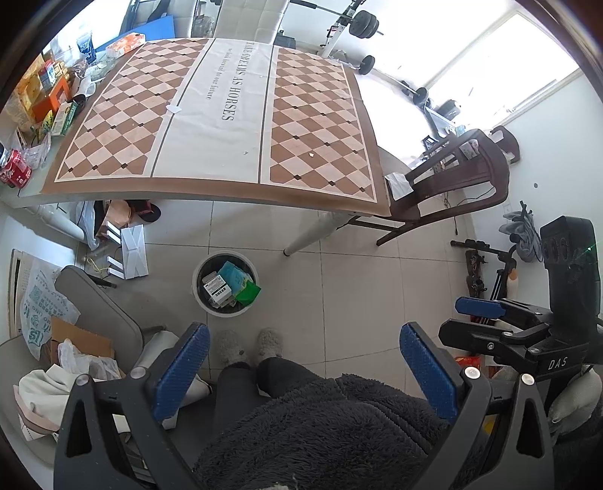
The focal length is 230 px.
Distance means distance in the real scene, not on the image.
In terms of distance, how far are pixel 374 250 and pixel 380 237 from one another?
0.372 feet

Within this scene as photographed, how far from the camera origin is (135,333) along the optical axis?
1.709 ft

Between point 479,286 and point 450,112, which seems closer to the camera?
point 479,286

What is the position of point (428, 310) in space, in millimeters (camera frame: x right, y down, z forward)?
(905, 389, 1473)

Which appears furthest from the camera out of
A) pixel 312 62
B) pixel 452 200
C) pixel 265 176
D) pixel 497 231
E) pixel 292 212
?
pixel 452 200

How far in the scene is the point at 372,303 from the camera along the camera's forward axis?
1313mm

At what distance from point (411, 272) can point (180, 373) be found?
1622mm

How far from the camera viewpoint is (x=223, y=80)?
1.550 ft

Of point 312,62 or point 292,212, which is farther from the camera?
point 292,212

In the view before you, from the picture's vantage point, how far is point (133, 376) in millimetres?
62

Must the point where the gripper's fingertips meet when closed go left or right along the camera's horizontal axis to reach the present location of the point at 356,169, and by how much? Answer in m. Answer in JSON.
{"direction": "right", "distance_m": 0.134}

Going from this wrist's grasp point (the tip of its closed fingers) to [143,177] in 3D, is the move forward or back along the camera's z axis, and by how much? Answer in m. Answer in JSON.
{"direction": "forward", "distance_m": 0.225}

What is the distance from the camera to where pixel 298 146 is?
49.9 cm

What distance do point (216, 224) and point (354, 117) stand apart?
2.693ft

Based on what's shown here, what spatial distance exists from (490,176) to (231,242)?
1.263 m

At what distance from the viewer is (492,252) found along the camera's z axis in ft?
5.061

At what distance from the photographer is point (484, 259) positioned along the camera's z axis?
5.561ft

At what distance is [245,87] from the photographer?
0.491 meters

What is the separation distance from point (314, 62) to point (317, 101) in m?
0.267

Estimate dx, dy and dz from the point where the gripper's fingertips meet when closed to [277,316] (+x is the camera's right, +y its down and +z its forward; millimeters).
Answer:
(-127, 259, 972)

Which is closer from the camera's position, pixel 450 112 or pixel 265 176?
pixel 265 176

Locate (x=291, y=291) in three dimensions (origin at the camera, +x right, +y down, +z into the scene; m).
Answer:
(-0.059, 0.174, 1.159)

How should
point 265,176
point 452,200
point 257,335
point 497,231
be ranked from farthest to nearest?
point 452,200, point 497,231, point 257,335, point 265,176

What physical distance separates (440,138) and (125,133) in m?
2.859

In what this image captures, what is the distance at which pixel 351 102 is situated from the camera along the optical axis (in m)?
0.622

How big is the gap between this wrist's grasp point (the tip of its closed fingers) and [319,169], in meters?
0.442

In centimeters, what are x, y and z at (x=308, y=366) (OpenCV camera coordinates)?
(2.4, 56.2, 109.0)
